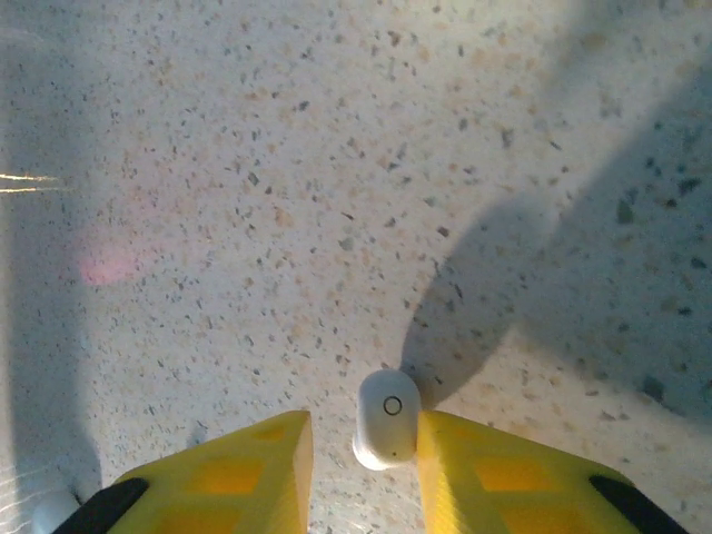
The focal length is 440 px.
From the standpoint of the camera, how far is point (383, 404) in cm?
9.7

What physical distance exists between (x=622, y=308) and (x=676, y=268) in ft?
0.04

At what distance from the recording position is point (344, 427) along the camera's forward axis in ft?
0.40

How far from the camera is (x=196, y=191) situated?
0.15 meters

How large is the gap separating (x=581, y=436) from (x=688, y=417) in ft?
0.06

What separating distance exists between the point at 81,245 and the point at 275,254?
0.470 ft

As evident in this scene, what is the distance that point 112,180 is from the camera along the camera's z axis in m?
0.19

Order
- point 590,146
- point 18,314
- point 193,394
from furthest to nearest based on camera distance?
point 18,314 > point 193,394 > point 590,146

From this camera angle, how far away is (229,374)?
0.500ft

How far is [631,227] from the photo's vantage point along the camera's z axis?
75 mm

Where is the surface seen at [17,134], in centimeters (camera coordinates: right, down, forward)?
(-20.0, -8.1, 25.4)

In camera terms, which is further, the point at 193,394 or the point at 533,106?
the point at 193,394

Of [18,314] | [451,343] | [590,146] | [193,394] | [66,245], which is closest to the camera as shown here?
[590,146]

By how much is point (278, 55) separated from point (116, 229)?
0.12m

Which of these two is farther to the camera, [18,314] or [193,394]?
[18,314]

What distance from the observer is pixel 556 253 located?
0.08 m

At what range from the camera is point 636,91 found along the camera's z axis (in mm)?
72

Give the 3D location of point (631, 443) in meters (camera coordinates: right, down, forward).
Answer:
(0.050, 0.031, 0.079)

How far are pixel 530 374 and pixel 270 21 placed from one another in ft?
0.37

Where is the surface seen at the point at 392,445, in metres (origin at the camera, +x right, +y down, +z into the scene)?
(0.008, 0.038, 0.096)

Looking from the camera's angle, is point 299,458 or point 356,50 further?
point 356,50

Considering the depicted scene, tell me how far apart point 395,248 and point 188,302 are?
95 millimetres

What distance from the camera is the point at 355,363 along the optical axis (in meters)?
0.12
